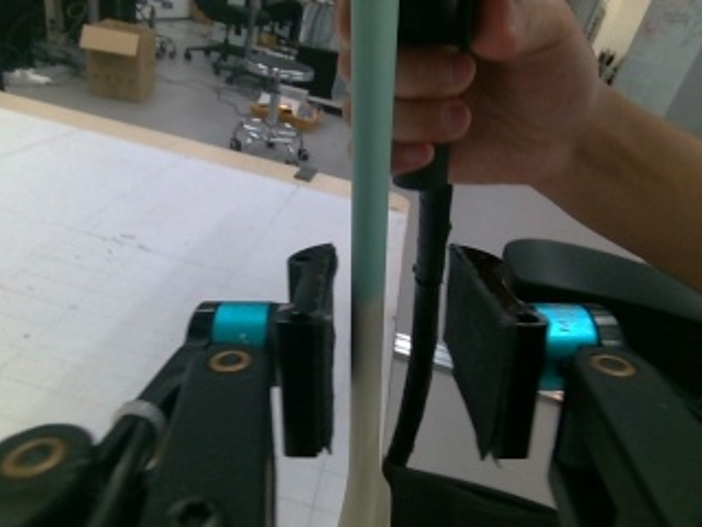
Input: What distance is the surface at <477, 137> from the camera at? (in inches) Tell me briefly.
Output: 8.3 in from the camera.
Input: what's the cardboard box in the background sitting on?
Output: the cardboard box is on the floor.
Input: Find the depth of the surface at <470, 288>. (in inches) Tell me briefly.
Output: I'd say 3.8 in.
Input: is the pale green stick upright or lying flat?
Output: upright
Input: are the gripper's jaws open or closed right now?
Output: open
Input: What depth does the camera see the stick at <369, 220> at? (in inches) Tell me briefly.
Output: It's about 3.5 in away.
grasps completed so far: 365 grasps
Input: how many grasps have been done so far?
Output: 365 grasps
